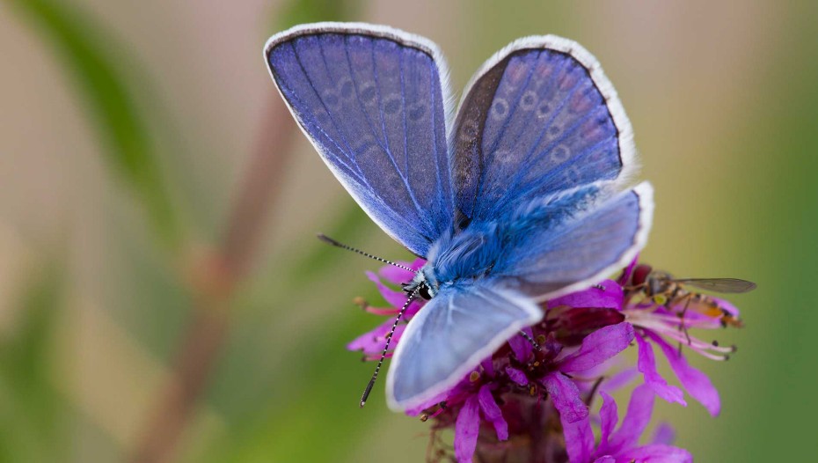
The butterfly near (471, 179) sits 90 millimetres from the camera.
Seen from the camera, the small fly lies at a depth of 84 millimetres.
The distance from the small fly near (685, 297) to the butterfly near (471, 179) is 16 millimetres.
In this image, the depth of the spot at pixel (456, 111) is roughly 91 millimetres.
